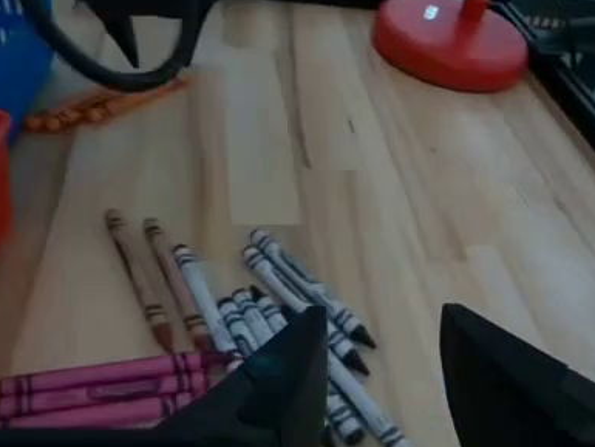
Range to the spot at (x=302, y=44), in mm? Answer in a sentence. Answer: The spot at (x=302, y=44) lies at roughly 448 millimetres from the camera.
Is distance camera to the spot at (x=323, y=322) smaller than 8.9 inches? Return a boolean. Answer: true
